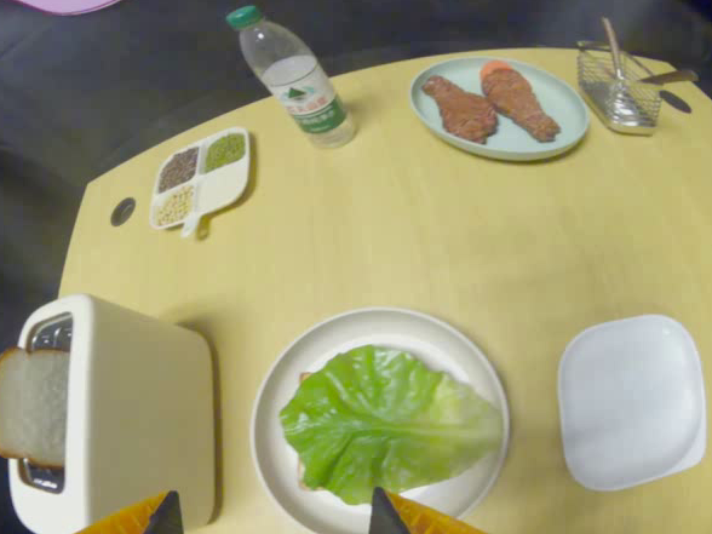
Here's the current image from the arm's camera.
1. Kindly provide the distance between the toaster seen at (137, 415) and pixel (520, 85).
56.8 cm
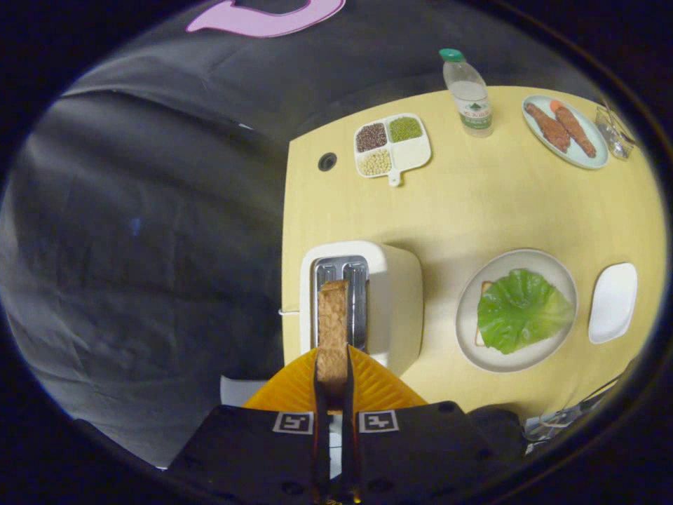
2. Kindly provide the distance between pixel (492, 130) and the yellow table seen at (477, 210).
19.5 cm
